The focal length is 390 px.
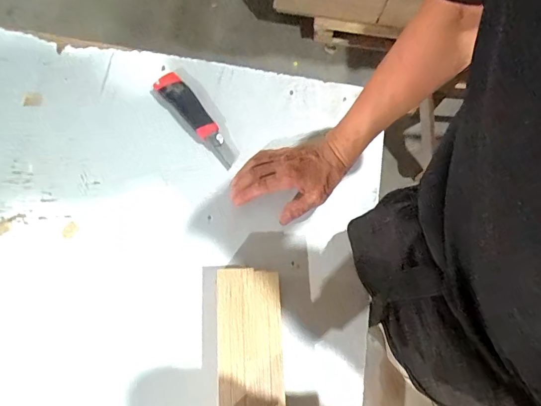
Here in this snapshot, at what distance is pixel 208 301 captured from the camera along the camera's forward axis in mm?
529

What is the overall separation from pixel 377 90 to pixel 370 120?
3.9 cm

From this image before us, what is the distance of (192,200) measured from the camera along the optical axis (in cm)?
55.2

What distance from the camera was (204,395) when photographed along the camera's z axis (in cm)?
48.0

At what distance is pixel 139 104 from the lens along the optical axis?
605mm

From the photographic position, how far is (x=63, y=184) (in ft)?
1.83

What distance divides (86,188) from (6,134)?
0.518 feet

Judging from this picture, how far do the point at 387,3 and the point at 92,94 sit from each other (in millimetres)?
1376

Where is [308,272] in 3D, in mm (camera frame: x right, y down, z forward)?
(52, 96, 532)

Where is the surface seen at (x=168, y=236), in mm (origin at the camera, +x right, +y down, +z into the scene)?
(-143, 46, 543)

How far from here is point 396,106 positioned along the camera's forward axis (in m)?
0.48

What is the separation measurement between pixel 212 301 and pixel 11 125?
40.5cm

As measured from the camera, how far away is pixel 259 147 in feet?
1.95

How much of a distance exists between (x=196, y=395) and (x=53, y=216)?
1.026 ft

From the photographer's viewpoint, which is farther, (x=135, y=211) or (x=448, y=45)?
(x=135, y=211)

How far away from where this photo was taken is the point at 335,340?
20.23 inches

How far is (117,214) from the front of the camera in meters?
0.55

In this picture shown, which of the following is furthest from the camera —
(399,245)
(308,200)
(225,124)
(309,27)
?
(309,27)

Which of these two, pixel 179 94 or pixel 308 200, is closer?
pixel 308 200

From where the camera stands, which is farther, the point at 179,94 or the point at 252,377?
the point at 179,94

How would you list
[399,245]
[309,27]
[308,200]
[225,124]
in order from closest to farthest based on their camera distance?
1. [399,245]
2. [308,200]
3. [225,124]
4. [309,27]

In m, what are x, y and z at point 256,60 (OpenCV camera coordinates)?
(-0.063, -0.635, 1.735)

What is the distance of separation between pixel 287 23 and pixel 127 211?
146.5 cm
